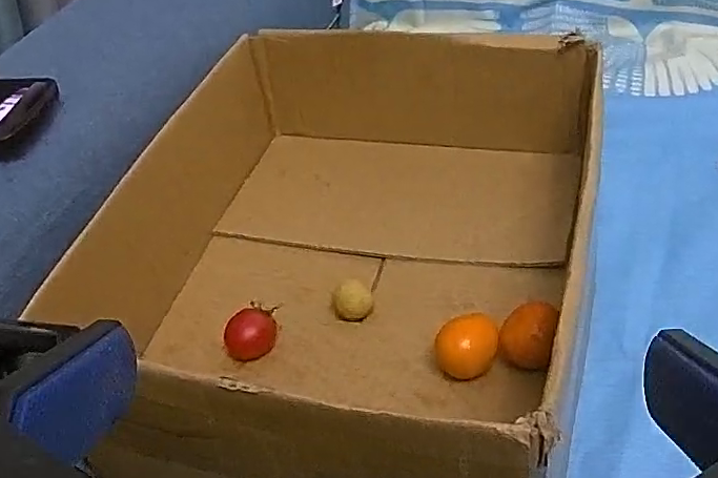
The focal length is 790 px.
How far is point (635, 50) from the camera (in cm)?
77.6
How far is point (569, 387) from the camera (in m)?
0.352
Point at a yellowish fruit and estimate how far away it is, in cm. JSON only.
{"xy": [354, 297], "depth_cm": 50.0}
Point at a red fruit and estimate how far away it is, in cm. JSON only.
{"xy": [249, 335], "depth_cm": 47.3}
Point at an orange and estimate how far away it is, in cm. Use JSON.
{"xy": [465, 345], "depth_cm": 43.7}
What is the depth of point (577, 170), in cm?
59.7
